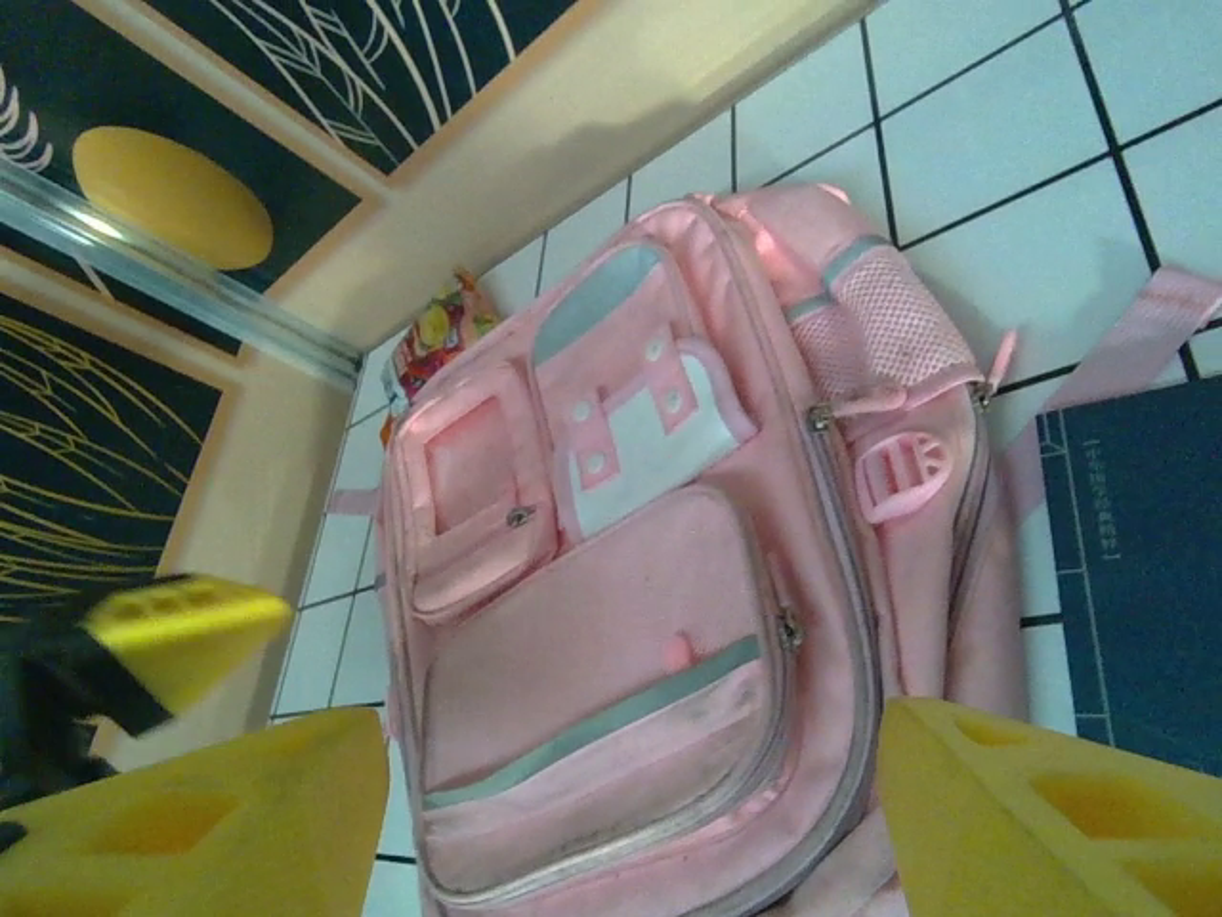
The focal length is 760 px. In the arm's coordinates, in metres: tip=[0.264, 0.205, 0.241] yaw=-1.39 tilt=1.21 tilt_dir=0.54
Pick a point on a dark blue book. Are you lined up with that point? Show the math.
Dark blue book: pixel (1137, 554)
Going straight down, the gripper lands at: (1135, 881)
Gap right in the image ≈ 0.039 m
Gap up in the image ≈ 0.089 m
Image right, in the arm's axes = (cos(yaw), sin(yaw)) = (cos(-1.39), sin(-1.39)) = (0.180, -0.984)
Image up, in the arm's axes = (-sin(yaw), cos(yaw)) = (0.984, 0.180)
Move = gap right × image right + gap up × image up = 0.039 × (0.180, -0.984) + 0.089 × (0.984, 0.180) = (0.095, -0.022) m
New position = tip + move = (0.264, 0.205) + (0.095, -0.022) = (0.359, 0.183) m
Distance to move = √(0.095² + (-0.022)²) = 0.098 m
Lined up (within 0.02 m)? 0.098 ≥ 0.02, so no
